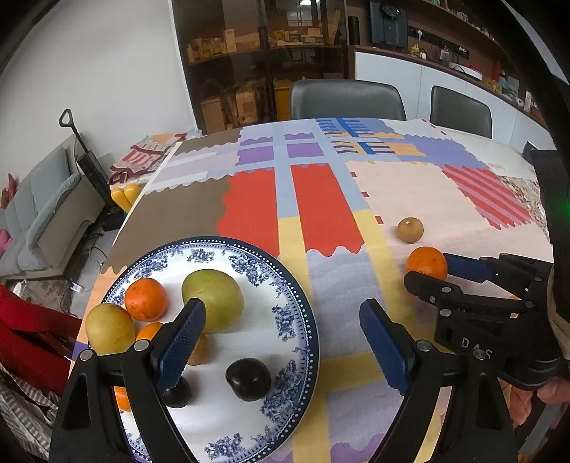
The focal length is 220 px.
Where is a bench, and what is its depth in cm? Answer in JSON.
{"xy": [409, 189], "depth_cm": 26.6}
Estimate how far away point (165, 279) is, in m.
0.19
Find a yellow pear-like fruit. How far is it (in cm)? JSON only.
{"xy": [108, 329], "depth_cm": 12.0}
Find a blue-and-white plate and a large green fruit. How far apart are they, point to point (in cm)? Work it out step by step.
Blue-and-white plate: at (296, 302), depth ~ 15.9 cm
Large green fruit: at (213, 299), depth ~ 13.2 cm
Gap across the image ~ 5.5 cm
Depth gap = 15.9 - 13.2 = 2.7 cm
Distance = sqrt(gap across the image**2 + depth gap**2) = sqrt(5.5**2 + 2.7**2) = 6.1 cm
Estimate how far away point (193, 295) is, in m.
0.13
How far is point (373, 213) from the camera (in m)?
0.24
